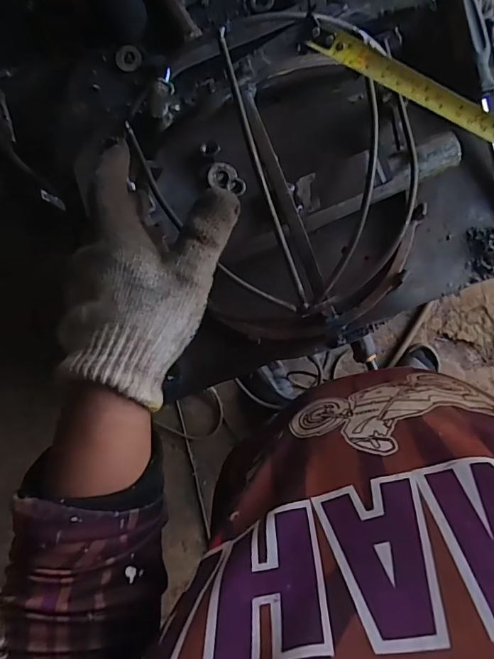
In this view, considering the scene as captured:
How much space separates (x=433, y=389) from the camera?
292 mm

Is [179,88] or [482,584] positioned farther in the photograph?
[179,88]

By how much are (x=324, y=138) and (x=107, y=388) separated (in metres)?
0.312

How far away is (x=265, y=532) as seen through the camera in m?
0.229

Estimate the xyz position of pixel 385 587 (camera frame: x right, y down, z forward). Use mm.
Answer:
(57, 105, 187)

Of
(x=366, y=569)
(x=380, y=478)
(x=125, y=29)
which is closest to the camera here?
(x=366, y=569)

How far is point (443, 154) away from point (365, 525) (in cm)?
30.5

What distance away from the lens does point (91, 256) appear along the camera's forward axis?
0.886ft

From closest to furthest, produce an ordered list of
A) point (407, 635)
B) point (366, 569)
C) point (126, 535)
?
point (407, 635) < point (366, 569) < point (126, 535)

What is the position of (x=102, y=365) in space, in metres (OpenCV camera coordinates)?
(-0.077, 0.019, 0.243)

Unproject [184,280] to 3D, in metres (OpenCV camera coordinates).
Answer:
(-0.036, -0.028, 0.265)

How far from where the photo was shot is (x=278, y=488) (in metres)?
0.259

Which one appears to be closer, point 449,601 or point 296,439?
point 449,601

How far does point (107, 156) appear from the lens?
303mm

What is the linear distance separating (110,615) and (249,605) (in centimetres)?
10.1

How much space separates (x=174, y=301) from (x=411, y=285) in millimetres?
240

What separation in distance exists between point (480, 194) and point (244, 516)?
33.8cm

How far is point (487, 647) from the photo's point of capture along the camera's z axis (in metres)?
0.158

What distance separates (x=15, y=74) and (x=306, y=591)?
0.589m

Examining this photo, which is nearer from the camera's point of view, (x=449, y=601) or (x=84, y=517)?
(x=449, y=601)

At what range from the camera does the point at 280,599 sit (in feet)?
0.645

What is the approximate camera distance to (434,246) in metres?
0.408

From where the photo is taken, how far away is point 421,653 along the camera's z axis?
0.162 meters
